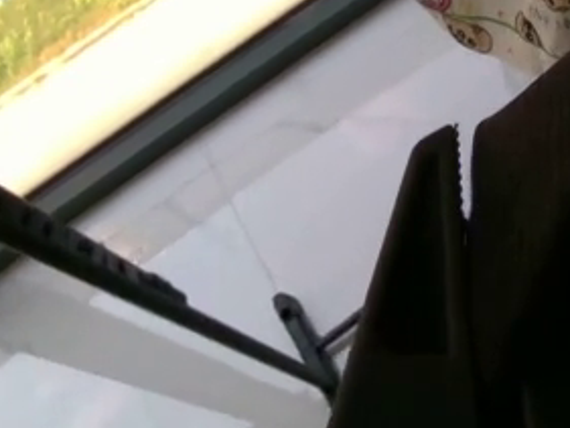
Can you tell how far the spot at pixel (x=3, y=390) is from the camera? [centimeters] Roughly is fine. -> 113 cm
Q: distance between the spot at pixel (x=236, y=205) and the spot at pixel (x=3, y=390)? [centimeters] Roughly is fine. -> 45 cm
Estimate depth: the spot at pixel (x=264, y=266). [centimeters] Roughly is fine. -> 104 cm
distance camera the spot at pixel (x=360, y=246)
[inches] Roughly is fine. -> 39 in
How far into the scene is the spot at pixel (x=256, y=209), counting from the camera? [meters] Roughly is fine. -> 1.09 m
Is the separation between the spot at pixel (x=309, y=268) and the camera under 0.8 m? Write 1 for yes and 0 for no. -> 0
